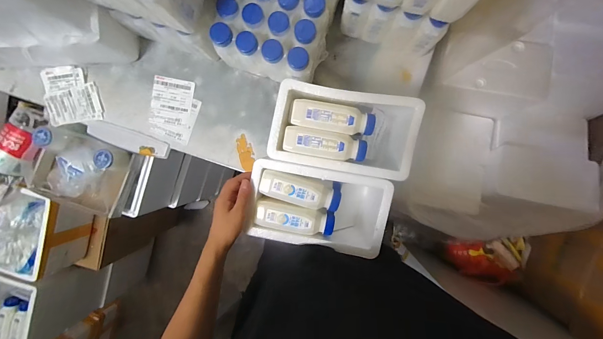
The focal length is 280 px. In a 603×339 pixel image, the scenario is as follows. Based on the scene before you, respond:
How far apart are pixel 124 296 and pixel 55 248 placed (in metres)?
0.855

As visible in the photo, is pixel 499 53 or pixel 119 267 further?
pixel 119 267

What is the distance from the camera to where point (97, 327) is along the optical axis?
1366mm

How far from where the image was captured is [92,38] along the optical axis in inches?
21.14

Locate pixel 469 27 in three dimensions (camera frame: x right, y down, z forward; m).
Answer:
(0.397, -0.337, 0.665)

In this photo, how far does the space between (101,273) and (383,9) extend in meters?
1.332

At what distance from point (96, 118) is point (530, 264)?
1.482 m

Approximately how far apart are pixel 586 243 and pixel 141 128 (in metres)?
1.352

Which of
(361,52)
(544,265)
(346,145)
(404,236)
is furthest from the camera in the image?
(404,236)

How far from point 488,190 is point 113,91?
40.22 inches

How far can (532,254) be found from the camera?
1049 mm

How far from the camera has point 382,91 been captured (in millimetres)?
649

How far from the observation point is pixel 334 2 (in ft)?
1.764

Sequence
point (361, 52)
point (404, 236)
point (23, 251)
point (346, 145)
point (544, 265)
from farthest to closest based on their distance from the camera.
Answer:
1. point (404, 236)
2. point (544, 265)
3. point (23, 251)
4. point (361, 52)
5. point (346, 145)

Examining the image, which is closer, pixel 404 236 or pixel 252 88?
pixel 252 88

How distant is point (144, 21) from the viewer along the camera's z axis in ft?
1.720

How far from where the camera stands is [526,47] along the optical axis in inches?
26.54

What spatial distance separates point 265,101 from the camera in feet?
2.202

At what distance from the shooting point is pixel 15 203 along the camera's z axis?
789 millimetres

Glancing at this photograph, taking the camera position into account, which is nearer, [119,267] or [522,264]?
[522,264]

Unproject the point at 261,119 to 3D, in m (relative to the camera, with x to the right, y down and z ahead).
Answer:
(-0.097, -0.121, 0.675)

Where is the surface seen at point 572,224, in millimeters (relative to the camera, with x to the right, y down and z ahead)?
(632, 129, 653)

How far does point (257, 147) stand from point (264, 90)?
0.450 feet
